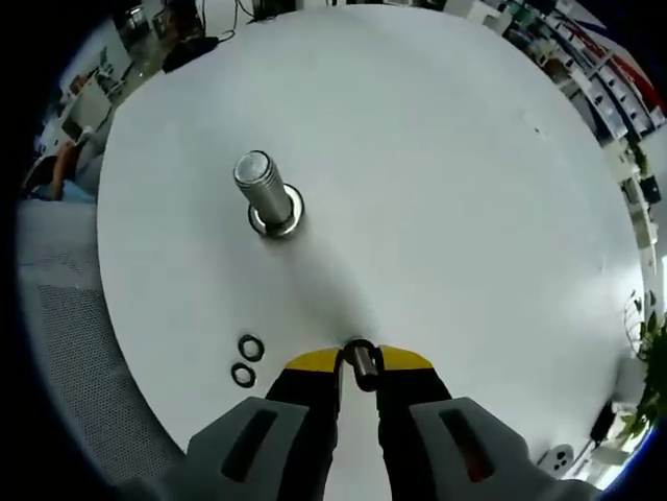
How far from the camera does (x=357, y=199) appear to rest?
0.154m

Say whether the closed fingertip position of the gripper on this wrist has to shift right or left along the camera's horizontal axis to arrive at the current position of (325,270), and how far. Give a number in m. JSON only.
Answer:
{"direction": "left", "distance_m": 0.026}

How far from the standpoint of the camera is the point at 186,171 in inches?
5.81

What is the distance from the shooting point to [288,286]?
0.451 feet

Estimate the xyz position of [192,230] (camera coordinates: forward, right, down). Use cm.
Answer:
(13.8, -12.0, -1.6)

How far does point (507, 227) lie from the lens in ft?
0.535

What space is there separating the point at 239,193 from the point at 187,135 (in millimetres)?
111

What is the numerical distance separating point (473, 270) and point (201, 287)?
204mm

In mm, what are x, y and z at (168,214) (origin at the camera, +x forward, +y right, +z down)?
(139, -152, -30)

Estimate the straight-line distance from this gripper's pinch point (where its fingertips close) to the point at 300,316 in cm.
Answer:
4.4

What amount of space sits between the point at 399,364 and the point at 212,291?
128 mm

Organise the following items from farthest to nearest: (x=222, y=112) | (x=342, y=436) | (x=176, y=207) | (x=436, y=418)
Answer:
(x=222, y=112)
(x=176, y=207)
(x=342, y=436)
(x=436, y=418)

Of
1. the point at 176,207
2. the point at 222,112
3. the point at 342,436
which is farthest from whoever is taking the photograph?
the point at 222,112

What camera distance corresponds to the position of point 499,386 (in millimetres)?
133

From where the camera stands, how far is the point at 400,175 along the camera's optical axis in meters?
0.162

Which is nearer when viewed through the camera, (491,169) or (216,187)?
(216,187)

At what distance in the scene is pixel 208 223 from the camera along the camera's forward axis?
0.141 meters

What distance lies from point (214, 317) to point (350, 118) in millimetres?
194

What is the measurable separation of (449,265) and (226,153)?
0.659ft

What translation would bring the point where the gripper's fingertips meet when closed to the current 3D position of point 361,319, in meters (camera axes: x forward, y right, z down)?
(0.010, -0.003, -0.011)

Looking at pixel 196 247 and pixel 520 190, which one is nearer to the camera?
pixel 196 247

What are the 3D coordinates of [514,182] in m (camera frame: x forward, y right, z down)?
(0.177, 0.176, -0.072)

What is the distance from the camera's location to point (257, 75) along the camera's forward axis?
0.179 m

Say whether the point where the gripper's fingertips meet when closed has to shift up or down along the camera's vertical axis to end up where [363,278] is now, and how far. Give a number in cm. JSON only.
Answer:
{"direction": "up", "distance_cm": 3.7}

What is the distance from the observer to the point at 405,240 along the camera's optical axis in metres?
0.151

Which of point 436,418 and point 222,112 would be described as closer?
point 436,418

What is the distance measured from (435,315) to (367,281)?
5.5 centimetres
